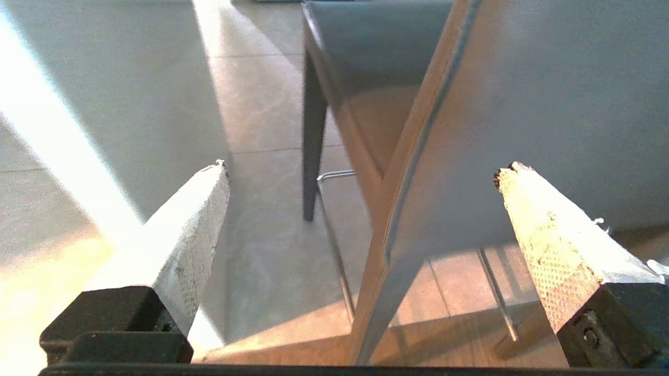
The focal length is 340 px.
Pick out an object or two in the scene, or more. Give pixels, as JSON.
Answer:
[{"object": "leg", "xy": [313, 156]}, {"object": "footrest bar", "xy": [335, 175]}]

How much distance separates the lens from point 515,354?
733 millimetres
